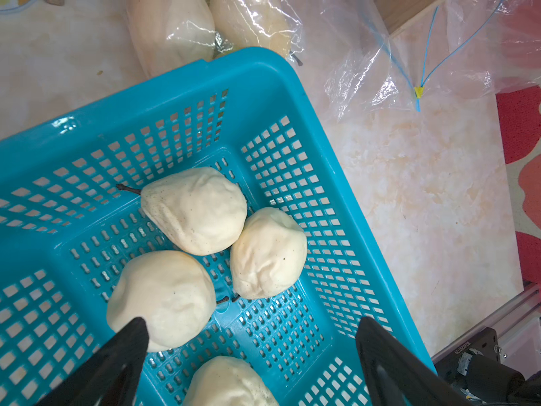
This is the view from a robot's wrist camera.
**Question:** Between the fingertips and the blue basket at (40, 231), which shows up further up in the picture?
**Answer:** The blue basket at (40, 231).

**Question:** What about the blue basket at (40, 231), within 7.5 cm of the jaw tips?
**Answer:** No.

